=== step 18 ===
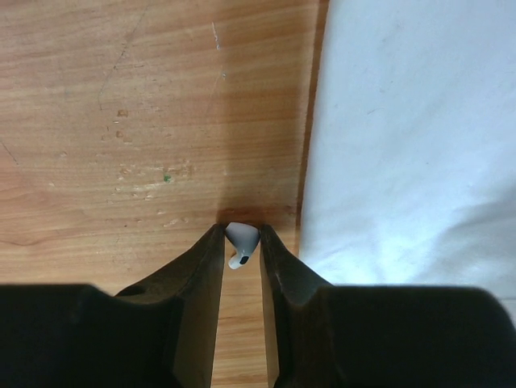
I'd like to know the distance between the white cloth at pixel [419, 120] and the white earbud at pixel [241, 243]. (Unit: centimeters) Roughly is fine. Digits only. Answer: 9
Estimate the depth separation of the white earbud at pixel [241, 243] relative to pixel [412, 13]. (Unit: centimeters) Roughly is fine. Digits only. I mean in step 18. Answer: 6
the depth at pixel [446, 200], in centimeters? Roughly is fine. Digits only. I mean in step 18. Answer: 13
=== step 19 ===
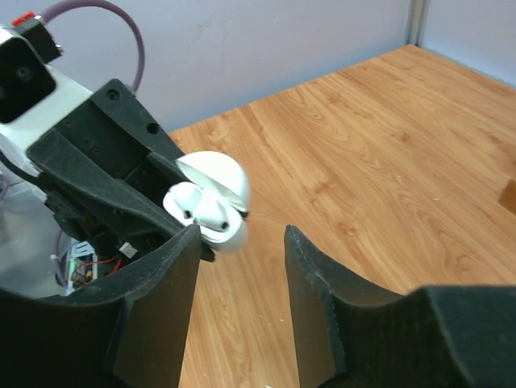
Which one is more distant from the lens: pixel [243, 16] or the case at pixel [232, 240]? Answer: pixel [243, 16]
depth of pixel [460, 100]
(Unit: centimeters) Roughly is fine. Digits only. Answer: 59
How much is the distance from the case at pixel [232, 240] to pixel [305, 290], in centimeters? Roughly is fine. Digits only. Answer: 6
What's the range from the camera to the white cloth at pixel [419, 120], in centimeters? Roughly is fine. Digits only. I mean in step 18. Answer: 11
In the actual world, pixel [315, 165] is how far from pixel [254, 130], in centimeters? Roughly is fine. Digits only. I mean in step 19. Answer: 17
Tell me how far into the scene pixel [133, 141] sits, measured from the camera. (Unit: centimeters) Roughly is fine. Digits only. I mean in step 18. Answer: 12
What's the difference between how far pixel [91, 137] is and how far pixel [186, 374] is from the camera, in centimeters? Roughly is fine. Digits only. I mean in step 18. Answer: 5
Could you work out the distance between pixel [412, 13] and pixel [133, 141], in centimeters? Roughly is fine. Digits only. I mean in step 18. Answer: 10
